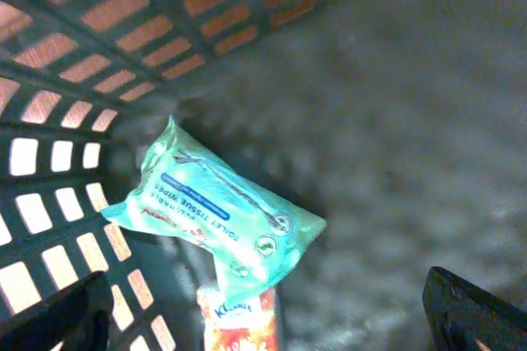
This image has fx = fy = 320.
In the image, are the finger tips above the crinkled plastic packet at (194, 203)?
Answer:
No.
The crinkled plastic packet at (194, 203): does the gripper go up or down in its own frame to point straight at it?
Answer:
Move the gripper down.
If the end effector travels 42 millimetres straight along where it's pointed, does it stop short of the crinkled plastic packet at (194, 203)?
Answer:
Yes
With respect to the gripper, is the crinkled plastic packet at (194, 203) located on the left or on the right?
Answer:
For the crinkled plastic packet at (194, 203), it's left.
